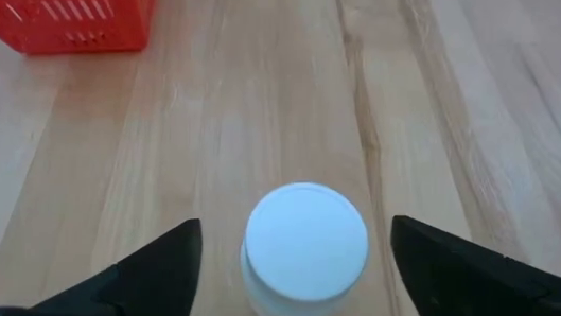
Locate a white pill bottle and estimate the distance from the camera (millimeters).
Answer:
[304,251], 97 millimeters

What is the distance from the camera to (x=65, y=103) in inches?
8.25

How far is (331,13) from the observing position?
0.27 meters

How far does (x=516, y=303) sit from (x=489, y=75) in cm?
21.5

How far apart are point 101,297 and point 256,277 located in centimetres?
4.7

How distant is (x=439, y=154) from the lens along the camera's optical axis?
7.95 inches

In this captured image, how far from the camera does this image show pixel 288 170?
0.19 meters

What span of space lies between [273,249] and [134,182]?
117mm

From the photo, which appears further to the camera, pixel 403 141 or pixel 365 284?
pixel 403 141

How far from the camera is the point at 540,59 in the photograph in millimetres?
246

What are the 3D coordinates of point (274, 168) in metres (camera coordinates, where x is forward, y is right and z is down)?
(0.192, -0.004, 0.006)

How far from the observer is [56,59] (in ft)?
0.75

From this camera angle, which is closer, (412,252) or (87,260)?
(412,252)

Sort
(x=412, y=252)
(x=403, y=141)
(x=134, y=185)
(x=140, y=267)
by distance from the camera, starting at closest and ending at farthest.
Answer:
1. (x=140, y=267)
2. (x=412, y=252)
3. (x=134, y=185)
4. (x=403, y=141)

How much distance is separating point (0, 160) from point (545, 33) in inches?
14.66

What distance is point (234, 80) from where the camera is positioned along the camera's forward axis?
22.6 centimetres

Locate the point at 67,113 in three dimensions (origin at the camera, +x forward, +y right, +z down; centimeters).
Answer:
(20.6, -13.2, -2.7)

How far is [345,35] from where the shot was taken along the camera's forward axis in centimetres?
25.2
